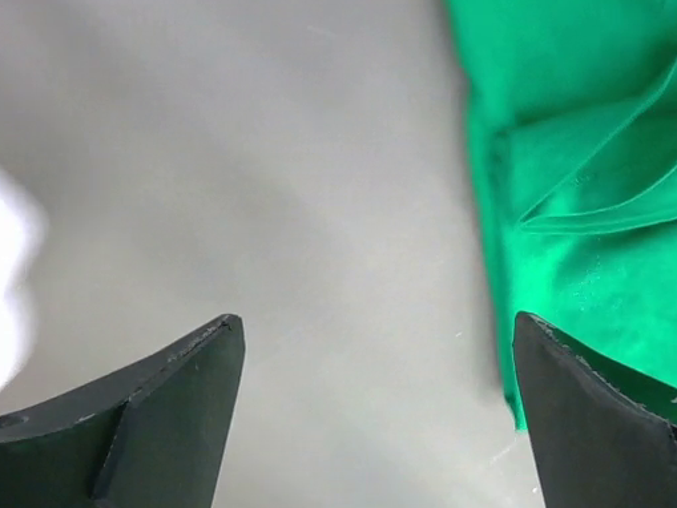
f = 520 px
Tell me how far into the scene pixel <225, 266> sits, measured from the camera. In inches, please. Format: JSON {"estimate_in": 11.0}
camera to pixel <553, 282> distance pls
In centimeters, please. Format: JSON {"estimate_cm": 26.2}
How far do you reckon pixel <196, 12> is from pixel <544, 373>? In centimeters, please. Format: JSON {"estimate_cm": 21.3}
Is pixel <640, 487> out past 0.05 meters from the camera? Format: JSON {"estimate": true}
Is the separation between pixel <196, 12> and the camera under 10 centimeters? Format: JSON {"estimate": false}
